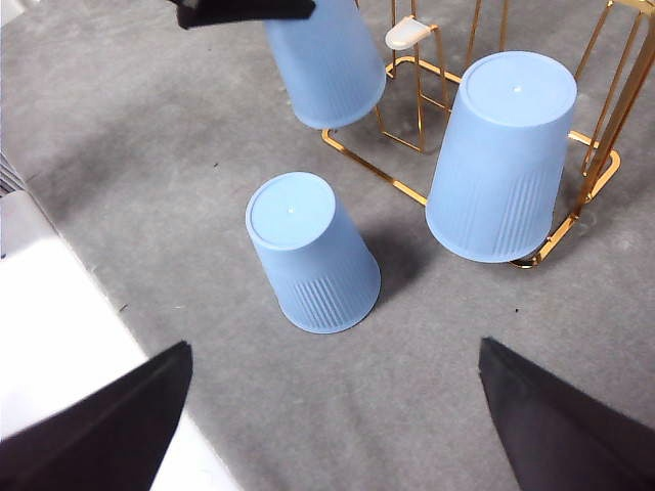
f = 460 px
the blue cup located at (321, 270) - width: 6.3 cm
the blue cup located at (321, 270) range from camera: 28.2 cm
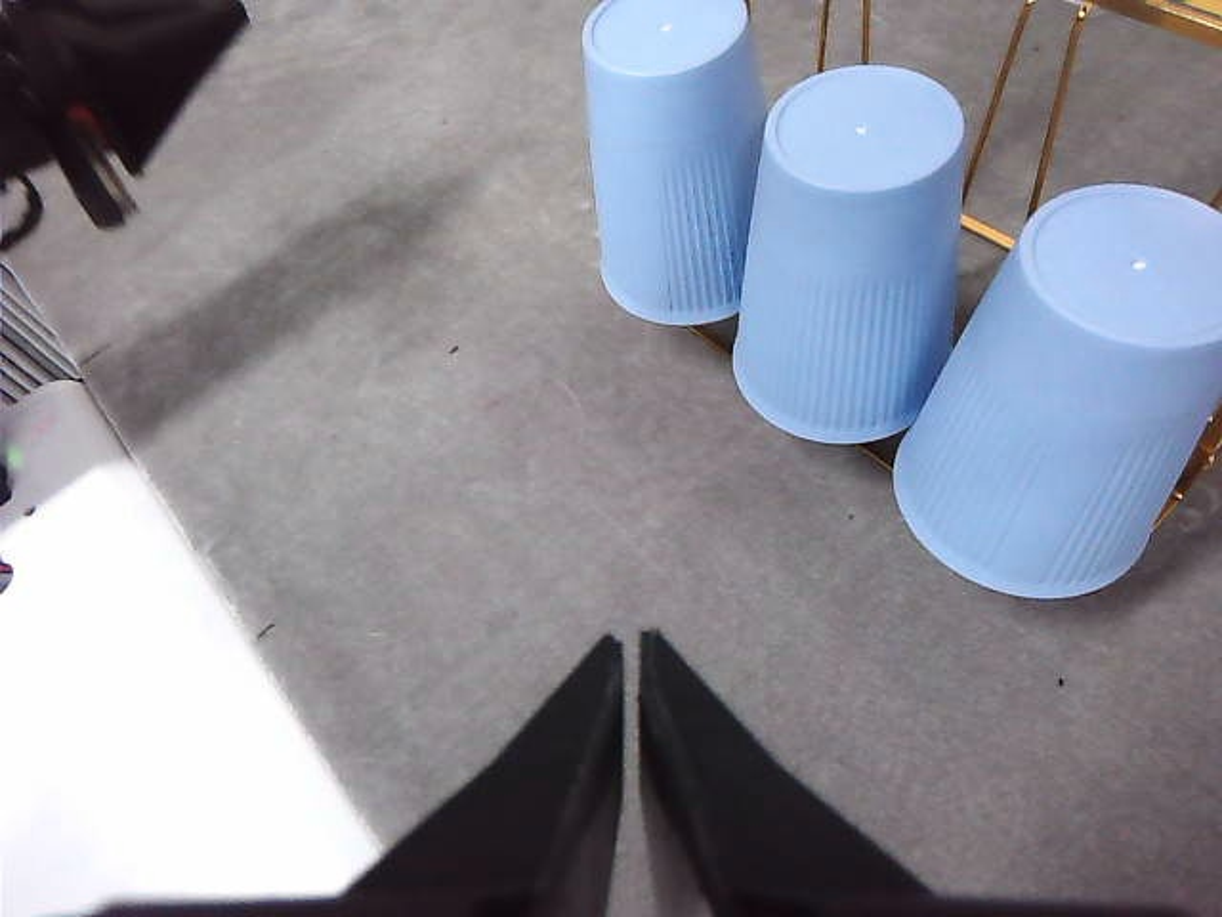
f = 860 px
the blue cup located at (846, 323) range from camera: 27.0 cm
